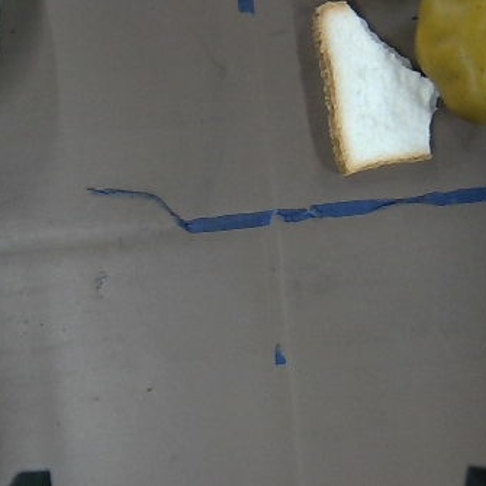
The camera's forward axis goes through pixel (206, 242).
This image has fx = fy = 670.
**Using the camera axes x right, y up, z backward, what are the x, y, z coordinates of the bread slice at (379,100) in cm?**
(11.0, 9.0, -43.1)

